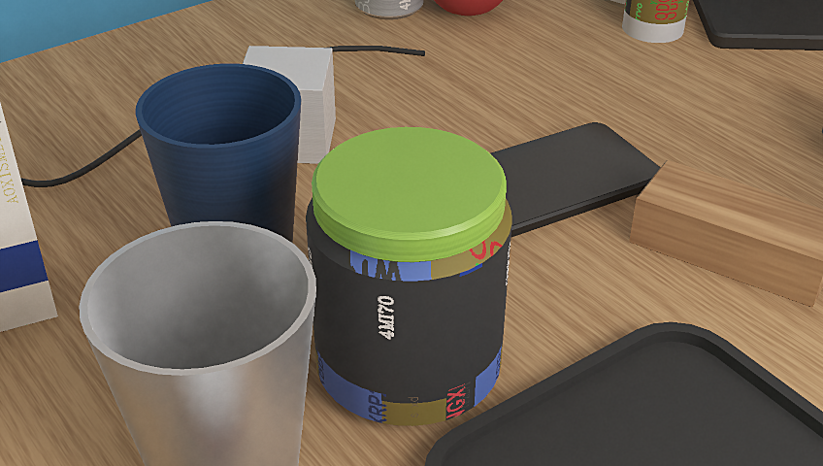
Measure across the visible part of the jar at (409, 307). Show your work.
Physical size ≈ 13.3 cm
Edge pixels: (409, 127), (409, 425)
Size in pixels = 425 − 127 = 298 px
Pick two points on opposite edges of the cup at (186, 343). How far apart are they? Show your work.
Physical size ≈ 7.9 cm
Edge pixels: (89, 343), (310, 343)
Size in pixels = 310 − 89 = 221 px
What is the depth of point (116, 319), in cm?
41.8
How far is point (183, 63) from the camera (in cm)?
74.8
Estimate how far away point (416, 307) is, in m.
0.429
